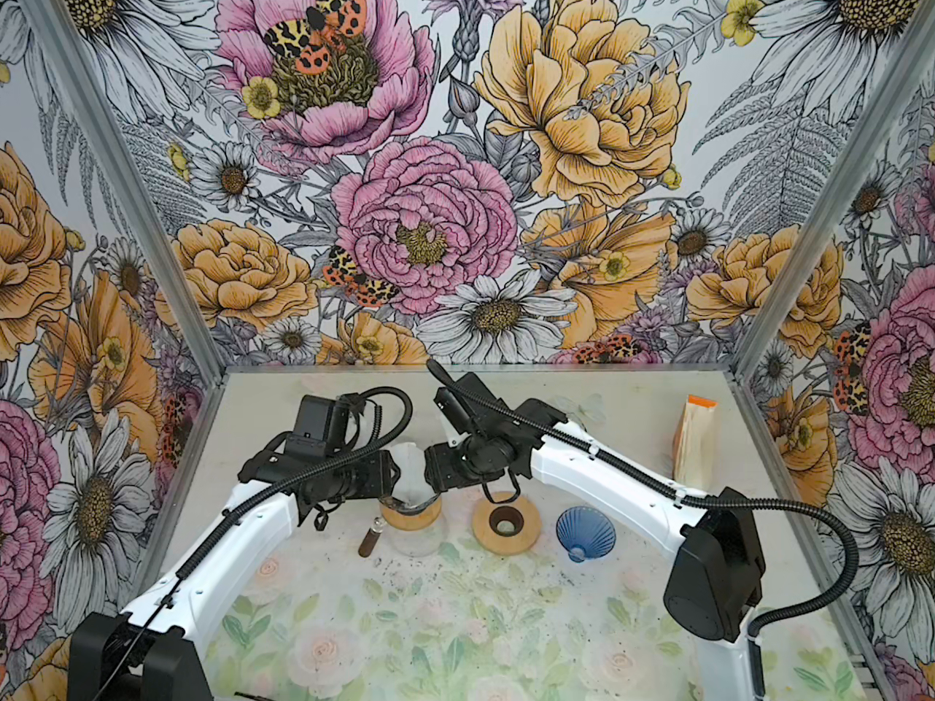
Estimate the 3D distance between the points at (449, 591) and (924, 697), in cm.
70.7
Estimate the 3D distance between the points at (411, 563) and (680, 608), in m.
0.499
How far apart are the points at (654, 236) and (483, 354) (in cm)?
42.9
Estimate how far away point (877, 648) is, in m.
0.895
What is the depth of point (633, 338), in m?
1.230
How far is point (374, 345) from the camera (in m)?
1.236
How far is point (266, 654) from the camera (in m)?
0.850
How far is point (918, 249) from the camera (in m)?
0.813
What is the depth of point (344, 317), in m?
1.179
